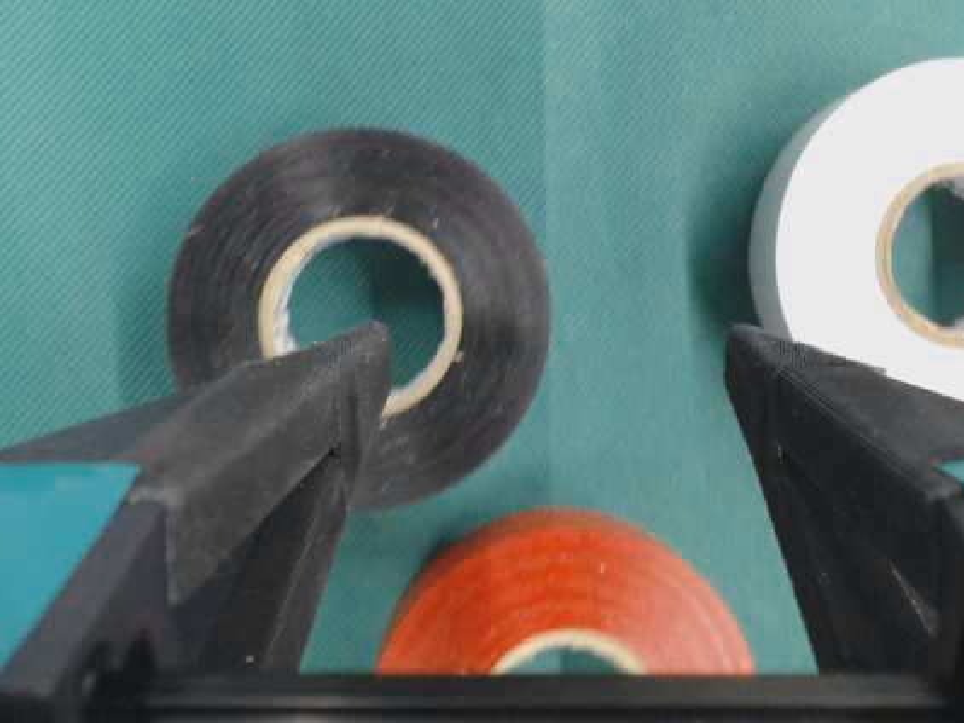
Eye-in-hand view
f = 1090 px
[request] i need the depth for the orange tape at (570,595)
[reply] The depth is 20.1 cm.
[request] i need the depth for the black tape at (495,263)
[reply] The depth is 20.0 cm.
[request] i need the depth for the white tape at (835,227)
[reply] The depth is 20.7 cm.
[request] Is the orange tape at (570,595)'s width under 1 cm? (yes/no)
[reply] no
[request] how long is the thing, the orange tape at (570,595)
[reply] That's around 5.8 cm.
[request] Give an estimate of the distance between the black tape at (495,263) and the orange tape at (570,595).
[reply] 6.3 cm
